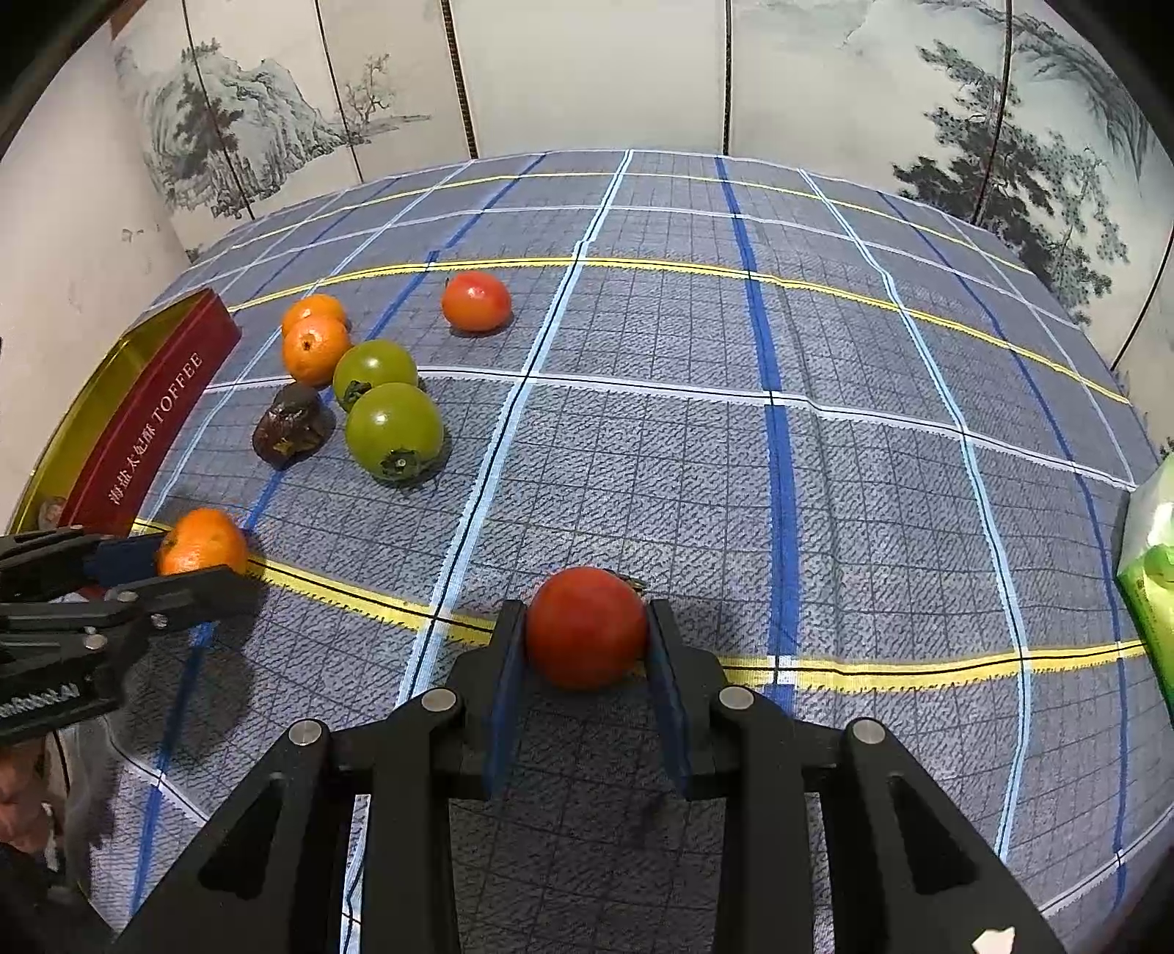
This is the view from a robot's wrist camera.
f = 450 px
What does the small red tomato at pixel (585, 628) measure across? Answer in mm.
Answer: 30 mm
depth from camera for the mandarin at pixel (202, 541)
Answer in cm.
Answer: 12 cm
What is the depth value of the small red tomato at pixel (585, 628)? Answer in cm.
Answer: 10 cm
